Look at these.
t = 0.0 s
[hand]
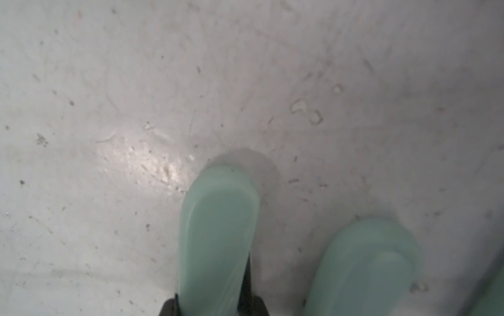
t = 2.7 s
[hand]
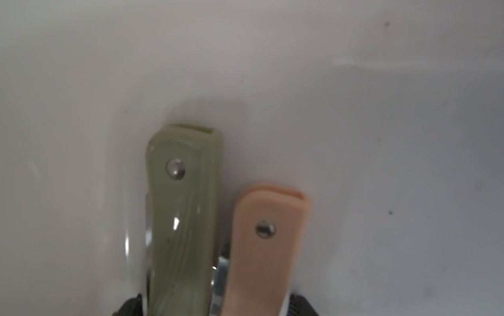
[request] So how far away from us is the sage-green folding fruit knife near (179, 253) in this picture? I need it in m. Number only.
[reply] 0.079
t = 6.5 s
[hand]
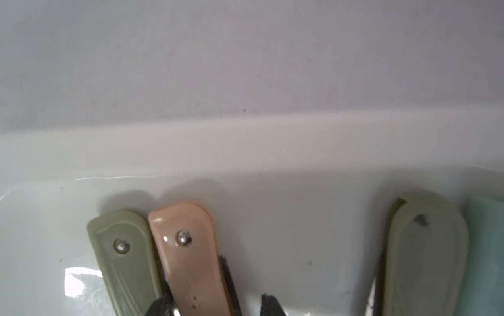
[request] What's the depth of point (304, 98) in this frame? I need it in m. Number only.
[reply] 0.096
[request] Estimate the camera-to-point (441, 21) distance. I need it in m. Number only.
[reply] 0.095
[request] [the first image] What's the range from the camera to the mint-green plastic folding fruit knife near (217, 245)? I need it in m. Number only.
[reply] 0.076
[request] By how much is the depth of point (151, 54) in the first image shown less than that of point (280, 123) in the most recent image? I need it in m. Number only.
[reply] 0.027
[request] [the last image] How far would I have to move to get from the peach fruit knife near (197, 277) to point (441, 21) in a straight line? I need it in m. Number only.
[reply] 0.112
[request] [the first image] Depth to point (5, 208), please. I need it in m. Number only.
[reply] 0.089
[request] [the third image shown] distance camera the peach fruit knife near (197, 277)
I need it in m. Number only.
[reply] 0.092
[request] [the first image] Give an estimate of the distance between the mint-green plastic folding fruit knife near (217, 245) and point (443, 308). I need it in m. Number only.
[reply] 0.073
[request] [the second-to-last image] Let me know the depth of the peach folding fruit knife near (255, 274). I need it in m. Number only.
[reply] 0.087
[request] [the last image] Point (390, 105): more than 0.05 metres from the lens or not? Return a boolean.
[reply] true
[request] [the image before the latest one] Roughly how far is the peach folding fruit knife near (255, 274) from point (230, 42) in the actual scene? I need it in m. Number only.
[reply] 0.066
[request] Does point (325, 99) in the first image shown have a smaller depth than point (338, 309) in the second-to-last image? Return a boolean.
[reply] true
